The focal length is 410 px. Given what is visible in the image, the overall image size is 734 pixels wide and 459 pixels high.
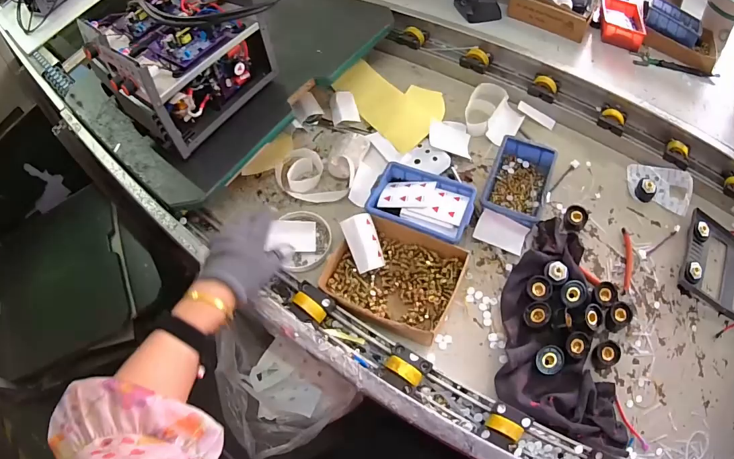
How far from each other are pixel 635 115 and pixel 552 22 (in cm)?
25.5

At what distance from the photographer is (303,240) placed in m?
0.611

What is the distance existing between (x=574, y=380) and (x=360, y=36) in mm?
723

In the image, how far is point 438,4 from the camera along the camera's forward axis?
77.0 cm

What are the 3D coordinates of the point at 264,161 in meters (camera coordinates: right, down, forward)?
(-0.178, -0.115, 0.698)

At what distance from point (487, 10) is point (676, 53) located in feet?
1.459

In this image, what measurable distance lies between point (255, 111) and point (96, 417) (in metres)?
0.548

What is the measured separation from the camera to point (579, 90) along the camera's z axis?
2.207ft

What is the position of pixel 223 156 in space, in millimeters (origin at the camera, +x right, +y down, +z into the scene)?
(-225, -111, 615)

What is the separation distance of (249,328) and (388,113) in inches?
17.86

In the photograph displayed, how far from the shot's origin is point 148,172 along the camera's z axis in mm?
597

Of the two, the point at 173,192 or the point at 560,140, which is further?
the point at 560,140

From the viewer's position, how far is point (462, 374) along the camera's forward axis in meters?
0.507

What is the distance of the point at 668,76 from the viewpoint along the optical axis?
645 millimetres

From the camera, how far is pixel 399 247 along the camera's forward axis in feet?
1.949

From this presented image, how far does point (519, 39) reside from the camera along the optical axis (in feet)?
2.347

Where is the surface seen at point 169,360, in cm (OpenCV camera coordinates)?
(-17.1, 12.2, 32.3)

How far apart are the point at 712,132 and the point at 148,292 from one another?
1347mm

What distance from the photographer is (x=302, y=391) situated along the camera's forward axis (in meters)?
0.597
